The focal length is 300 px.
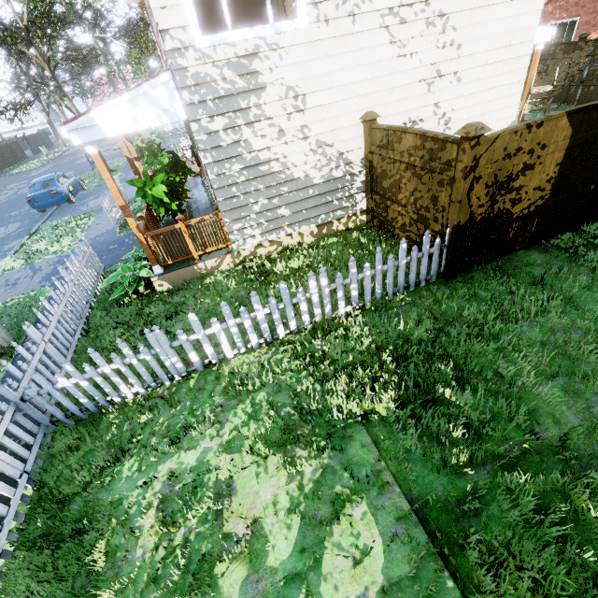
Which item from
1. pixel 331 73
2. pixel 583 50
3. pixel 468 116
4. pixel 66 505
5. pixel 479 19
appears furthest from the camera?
pixel 583 50

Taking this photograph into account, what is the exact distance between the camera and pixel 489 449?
3.32 m

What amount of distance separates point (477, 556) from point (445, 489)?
56cm

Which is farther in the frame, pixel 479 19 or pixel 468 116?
pixel 468 116

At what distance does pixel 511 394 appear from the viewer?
12.2 ft

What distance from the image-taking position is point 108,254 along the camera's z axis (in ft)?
31.2

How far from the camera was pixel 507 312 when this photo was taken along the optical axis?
15.0 ft

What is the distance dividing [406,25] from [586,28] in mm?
23090

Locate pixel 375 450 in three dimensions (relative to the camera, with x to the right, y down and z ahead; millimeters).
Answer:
(874, 1744, 3434)

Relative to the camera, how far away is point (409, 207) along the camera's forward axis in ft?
19.9

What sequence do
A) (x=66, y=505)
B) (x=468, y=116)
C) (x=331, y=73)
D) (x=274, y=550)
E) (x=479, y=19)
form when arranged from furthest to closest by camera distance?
(x=468, y=116), (x=479, y=19), (x=331, y=73), (x=66, y=505), (x=274, y=550)

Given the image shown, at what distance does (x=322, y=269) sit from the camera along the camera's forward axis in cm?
462

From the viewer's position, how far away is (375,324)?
4789mm

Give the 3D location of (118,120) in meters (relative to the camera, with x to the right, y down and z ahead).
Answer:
(-3.12, -3.09, 5.16)

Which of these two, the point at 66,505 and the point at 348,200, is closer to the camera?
the point at 66,505

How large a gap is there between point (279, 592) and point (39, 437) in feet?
12.8

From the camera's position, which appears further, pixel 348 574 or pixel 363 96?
pixel 363 96

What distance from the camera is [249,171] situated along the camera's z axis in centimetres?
630

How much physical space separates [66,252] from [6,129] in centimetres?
5733

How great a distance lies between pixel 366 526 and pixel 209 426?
2.25 metres

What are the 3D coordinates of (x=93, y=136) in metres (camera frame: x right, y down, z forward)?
(-3.55, -2.80, 5.17)

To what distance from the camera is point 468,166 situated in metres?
4.33

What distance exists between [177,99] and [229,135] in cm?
101
